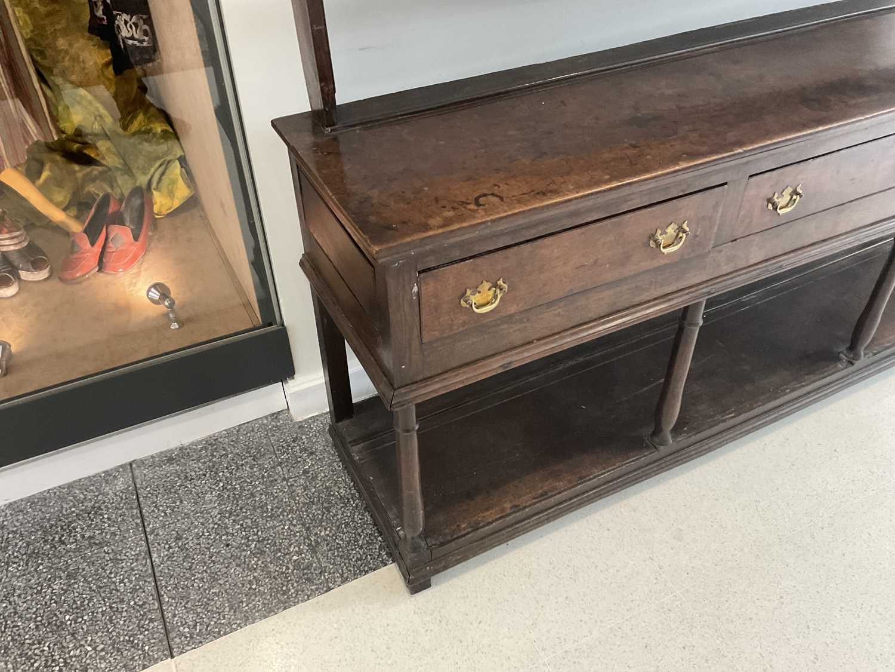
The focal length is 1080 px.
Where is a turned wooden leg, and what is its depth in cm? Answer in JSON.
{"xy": [411, 485], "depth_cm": 206.9}
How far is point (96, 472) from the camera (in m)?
2.471
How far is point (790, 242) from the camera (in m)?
2.138
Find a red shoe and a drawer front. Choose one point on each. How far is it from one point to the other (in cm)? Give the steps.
Red shoe: pixel (89, 241), depth ≈ 233.7 cm
Drawer front: pixel (565, 263), depth ≈ 189.6 cm
Gap across the image ≈ 98.6 cm
Depth gap = 233.7 − 189.6 = 44.1 cm
Straight-line distance = √(gap across the image² + depth gap²) = √(98.6² + 44.1²) = 108.0 cm
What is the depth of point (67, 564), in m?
2.276
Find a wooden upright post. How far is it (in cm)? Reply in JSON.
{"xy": [676, 374], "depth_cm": 226.8}
